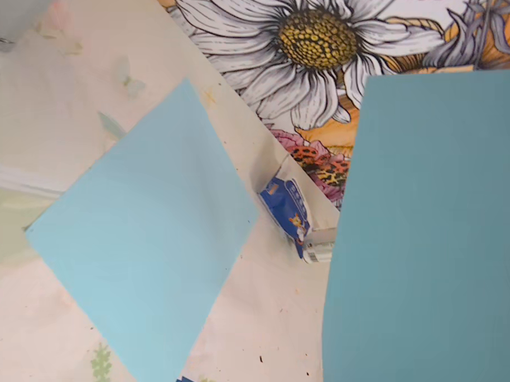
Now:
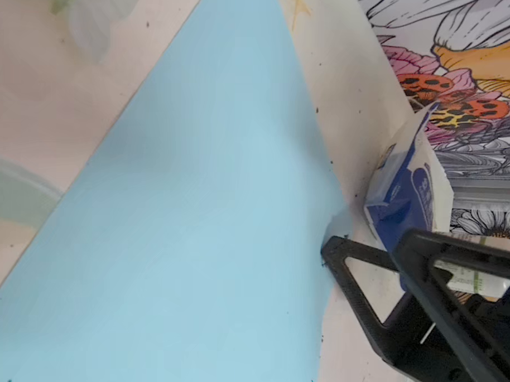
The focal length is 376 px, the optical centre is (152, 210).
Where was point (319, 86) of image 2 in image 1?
[226, 133]
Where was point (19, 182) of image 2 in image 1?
[115, 124]
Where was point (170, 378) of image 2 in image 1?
[159, 213]
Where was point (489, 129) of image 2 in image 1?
hidden
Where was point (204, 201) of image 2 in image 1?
[171, 155]
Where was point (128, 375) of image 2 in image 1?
[144, 200]
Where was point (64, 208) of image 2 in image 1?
[126, 136]
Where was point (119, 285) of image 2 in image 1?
[141, 168]
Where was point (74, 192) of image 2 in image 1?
[128, 133]
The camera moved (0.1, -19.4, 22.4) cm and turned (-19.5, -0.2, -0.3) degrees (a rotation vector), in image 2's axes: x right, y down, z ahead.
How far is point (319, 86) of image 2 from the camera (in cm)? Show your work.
Match in image 1: (226, 133)
Lens distortion: small, but non-square pixels can throw off triangulation
Depth by eye ~ 23.1 cm
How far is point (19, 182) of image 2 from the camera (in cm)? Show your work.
Match in image 1: (115, 124)
Lens distortion: small, but non-square pixels can throw off triangulation
Depth by eye ~ 10.3 cm
